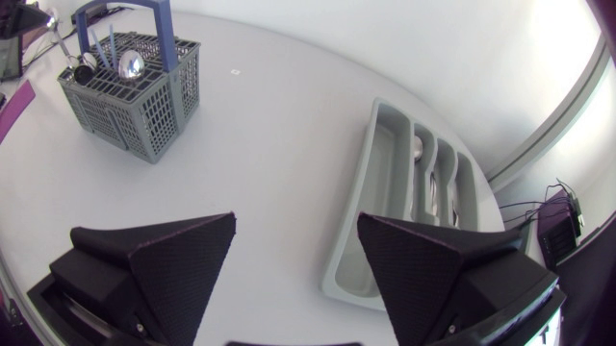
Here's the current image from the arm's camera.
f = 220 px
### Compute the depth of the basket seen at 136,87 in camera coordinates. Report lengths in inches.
7.1

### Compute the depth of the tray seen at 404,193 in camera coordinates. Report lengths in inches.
11.6

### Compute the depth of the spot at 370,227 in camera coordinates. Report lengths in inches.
3.6

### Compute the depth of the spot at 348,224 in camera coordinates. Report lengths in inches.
9.8

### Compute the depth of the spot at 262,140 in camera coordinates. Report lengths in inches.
13.3

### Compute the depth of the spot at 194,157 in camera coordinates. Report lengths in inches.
11.4

